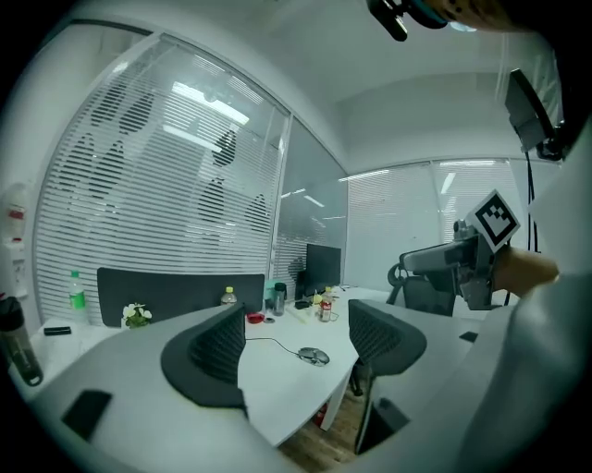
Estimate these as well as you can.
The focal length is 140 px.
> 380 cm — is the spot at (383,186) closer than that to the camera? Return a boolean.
true
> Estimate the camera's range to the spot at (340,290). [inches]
56.5 in
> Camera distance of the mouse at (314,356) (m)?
0.402 m
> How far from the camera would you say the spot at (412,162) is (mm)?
1336 mm
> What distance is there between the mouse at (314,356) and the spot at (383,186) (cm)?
192.1 cm
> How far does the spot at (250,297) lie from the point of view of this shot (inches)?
28.2 in
